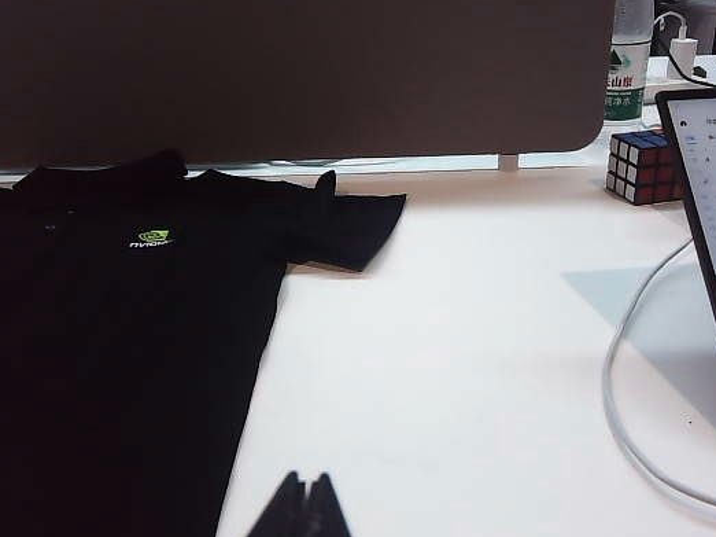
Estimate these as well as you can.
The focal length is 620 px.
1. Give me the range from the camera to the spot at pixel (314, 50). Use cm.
67.4 centimetres
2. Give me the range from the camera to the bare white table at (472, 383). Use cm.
38.8 centimetres
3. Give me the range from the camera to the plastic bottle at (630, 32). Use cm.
77.4 centimetres
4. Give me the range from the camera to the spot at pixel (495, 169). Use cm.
76.0 centimetres
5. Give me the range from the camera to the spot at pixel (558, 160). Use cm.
77.6 centimetres
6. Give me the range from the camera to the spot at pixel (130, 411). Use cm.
36.7 centimetres
